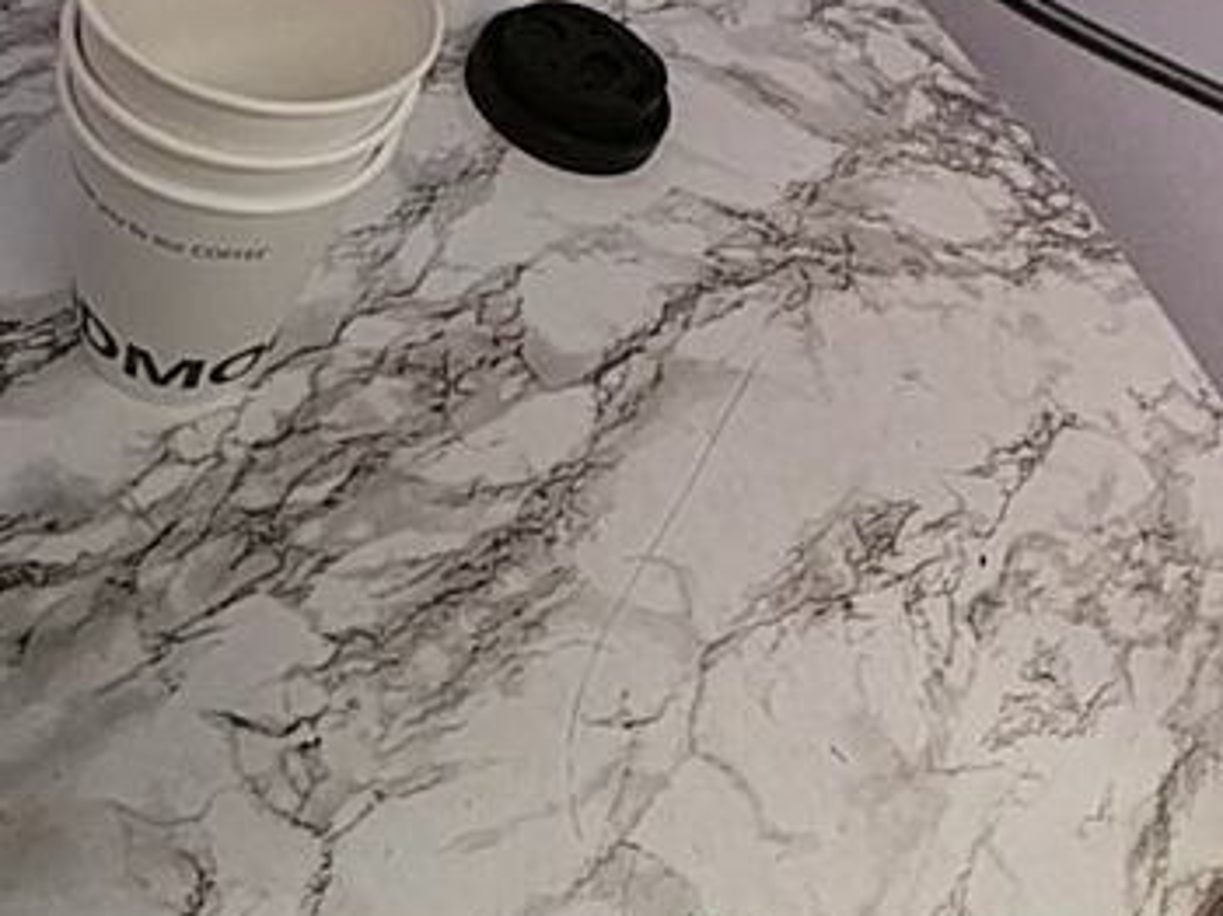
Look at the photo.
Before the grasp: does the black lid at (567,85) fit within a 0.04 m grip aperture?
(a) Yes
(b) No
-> (b)
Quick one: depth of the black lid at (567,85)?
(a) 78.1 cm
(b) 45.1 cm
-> (b)
